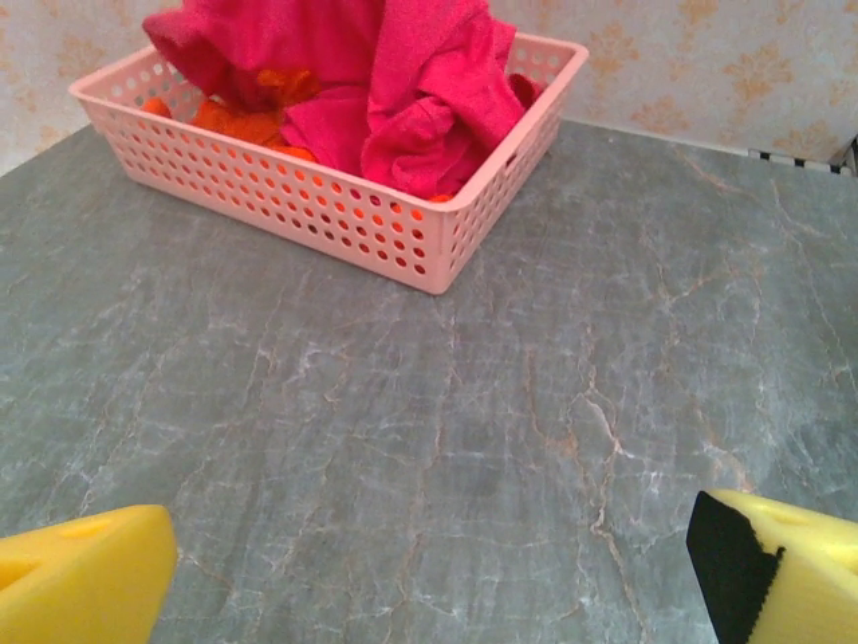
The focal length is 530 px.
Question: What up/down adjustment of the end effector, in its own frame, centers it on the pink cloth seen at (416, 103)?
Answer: 51 mm up.

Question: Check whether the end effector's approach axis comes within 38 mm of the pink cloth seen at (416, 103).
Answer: No.

